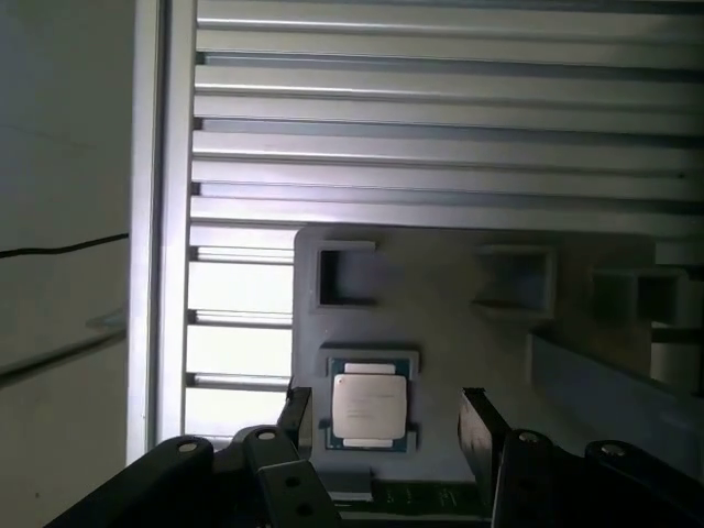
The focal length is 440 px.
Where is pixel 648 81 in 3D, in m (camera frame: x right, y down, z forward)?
(0.180, -0.114, 0.262)

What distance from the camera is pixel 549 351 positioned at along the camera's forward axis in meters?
0.236

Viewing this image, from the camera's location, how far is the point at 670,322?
22.6cm

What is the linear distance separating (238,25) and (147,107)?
2.93 inches

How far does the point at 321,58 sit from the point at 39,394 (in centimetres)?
124.9

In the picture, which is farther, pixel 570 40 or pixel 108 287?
pixel 108 287

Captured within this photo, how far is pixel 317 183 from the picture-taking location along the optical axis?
267 mm

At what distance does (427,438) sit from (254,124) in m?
0.219

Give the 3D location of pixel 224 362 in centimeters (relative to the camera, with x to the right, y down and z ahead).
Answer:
(-8.0, 5.8, 27.1)

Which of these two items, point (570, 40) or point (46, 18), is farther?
point (46, 18)

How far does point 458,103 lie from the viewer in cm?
26.4

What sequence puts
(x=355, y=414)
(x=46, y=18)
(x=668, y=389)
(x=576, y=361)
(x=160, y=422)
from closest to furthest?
1. (x=668, y=389)
2. (x=576, y=361)
3. (x=355, y=414)
4. (x=160, y=422)
5. (x=46, y=18)

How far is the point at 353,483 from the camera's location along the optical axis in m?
0.251

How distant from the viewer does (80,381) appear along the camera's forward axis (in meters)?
1.112

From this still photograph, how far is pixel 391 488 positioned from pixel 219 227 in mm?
190

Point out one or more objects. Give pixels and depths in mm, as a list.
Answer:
- cpu (371,410): 249 mm

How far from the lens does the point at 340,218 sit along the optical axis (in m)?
0.267

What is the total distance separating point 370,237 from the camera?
26.2cm
